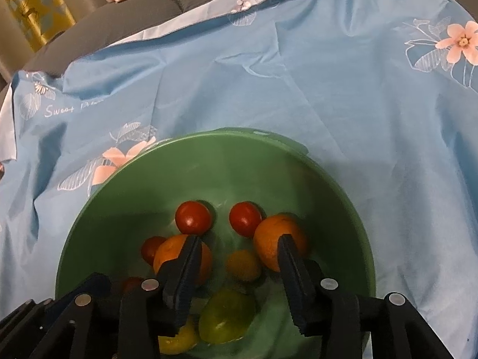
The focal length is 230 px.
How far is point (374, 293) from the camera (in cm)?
8.1
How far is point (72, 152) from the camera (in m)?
0.344
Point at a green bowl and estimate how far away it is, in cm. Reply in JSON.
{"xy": [227, 162], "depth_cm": 17.6}
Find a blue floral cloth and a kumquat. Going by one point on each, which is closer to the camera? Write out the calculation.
Blue floral cloth: at (319, 72), depth ≈ 30.5 cm
Kumquat: at (242, 263), depth ≈ 16.2 cm
Comparison: 16.2 < 30.5
Closer: kumquat
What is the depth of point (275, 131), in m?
0.256
